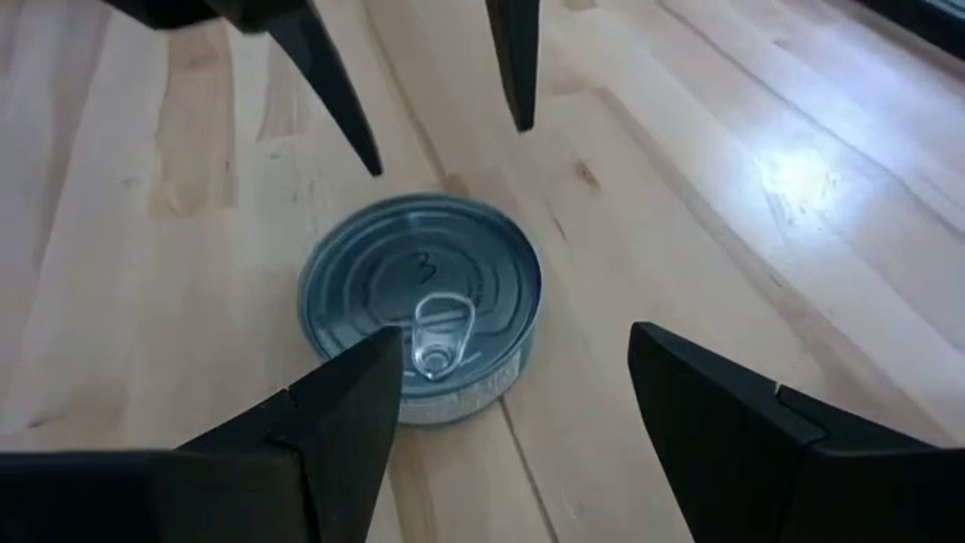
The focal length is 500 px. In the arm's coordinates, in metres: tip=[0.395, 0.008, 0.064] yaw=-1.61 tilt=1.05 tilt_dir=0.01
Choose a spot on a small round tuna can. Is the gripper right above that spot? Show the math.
Small round tuna can: at (424, 266)
Spot straight below the gripper: (526, 464)
Gap right in the picture: about -0.034 m
Gap up in the picture: about 0.062 m
Picture right, in the arm's axes = (cos(yaw), sin(yaw)) = (cos(-1.61), sin(-1.61)) = (-0.039, -0.999)
Picture up, in the arm's axes = (-sin(yaw), cos(yaw)) = (0.999, -0.039)
Move = gap right * picture right + gap up * picture up = -0.034 * (-0.039, -0.999) + 0.062 * (0.999, -0.039) = (0.063, 0.032) m
New position = tip + move = (0.395, 0.008) + (0.063, 0.032) = (0.458, 0.040) m
Distance to move = sqrt(0.063^2 + 0.032^2) = 0.071 m
Lined up (within 0.02 m)? 0.071 >= 0.02, so no
